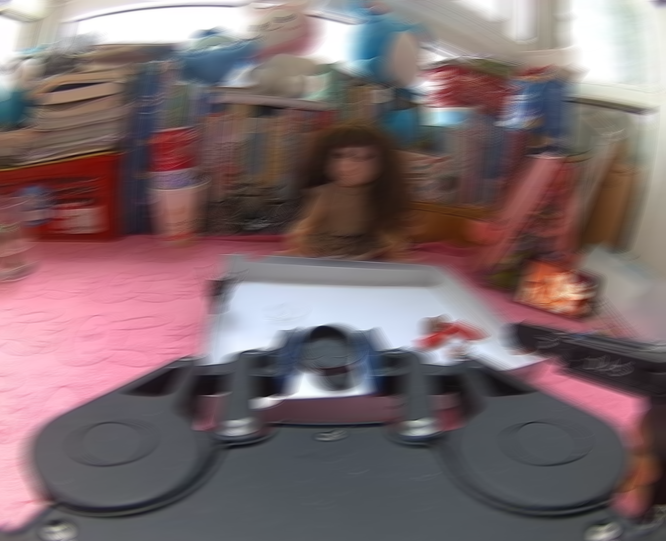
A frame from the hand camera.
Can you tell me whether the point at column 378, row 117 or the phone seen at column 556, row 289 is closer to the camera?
the phone seen at column 556, row 289

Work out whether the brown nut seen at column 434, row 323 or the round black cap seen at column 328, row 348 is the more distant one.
the brown nut

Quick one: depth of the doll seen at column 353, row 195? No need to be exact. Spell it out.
forty-eight centimetres

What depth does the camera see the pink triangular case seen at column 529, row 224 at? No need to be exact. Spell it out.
forty-three centimetres

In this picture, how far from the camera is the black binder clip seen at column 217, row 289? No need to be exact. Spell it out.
twenty-eight centimetres

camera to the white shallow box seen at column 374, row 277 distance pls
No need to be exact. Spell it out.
forty-two centimetres

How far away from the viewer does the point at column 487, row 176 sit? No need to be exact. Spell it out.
sixty-six centimetres

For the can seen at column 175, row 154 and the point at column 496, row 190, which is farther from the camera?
the point at column 496, row 190

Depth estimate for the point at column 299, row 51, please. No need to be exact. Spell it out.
fifty-one centimetres

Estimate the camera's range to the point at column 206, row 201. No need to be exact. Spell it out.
fifty-one centimetres

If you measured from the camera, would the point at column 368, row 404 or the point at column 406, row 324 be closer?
the point at column 368, row 404

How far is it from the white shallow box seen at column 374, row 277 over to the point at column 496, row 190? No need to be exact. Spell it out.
forty-nine centimetres

